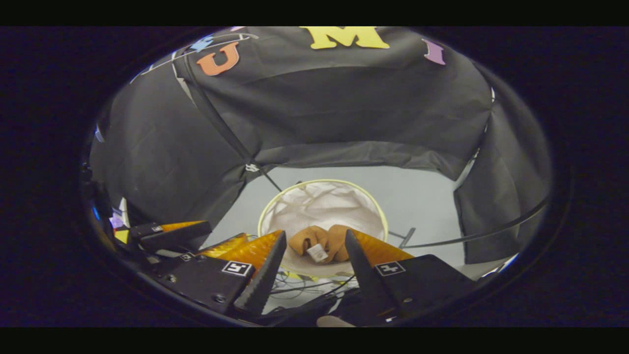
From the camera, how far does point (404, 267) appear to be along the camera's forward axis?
63 millimetres

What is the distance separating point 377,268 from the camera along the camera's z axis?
70mm

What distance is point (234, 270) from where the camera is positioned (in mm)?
64

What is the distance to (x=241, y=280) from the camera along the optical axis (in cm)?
5.5

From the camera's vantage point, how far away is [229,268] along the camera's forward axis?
0.211ft
